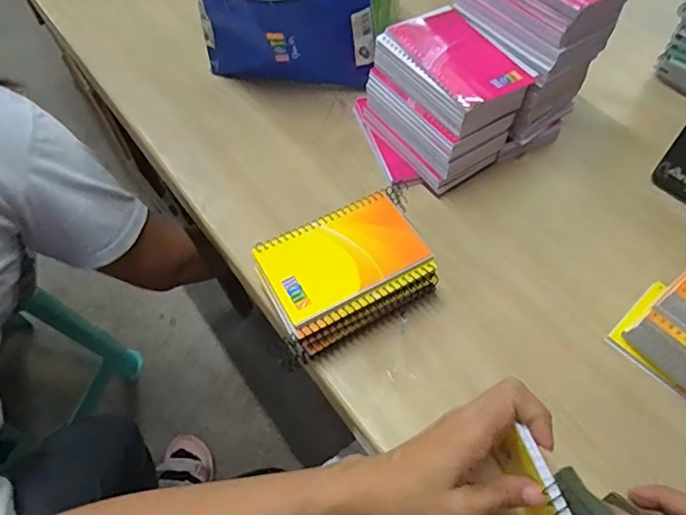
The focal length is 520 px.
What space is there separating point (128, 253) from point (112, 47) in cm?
44.9

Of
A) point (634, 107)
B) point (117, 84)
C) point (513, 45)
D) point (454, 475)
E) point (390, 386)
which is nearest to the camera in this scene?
point (454, 475)

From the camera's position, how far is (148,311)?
5.023 feet

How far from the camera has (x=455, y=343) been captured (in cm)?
44.9

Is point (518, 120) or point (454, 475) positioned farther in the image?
point (518, 120)

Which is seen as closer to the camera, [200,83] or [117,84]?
[200,83]

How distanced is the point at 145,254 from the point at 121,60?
1.412 feet

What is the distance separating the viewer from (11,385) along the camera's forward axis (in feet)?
4.984

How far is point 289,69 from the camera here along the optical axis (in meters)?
0.609

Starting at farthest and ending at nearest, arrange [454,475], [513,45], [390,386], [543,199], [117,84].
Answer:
1. [117,84]
2. [543,199]
3. [513,45]
4. [390,386]
5. [454,475]

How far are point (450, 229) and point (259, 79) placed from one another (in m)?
0.325

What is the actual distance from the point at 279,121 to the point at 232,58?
0.340 feet

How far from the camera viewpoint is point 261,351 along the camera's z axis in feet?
4.744

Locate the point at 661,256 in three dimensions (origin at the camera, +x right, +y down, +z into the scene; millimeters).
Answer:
(299, -1, 485)

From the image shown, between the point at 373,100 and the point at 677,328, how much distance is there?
1.172 feet

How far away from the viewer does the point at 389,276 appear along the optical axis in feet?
1.391

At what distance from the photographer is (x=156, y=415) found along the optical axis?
139.9 centimetres

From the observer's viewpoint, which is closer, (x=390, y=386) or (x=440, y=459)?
(x=440, y=459)

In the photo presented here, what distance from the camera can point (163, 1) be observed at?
95.5 centimetres

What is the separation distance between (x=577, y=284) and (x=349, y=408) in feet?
0.782

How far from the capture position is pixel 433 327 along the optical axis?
0.455 m

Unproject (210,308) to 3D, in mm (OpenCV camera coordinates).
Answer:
(-388, 149, 1517)

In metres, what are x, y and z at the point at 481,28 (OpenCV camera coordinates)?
(0.138, -0.227, 0.513)
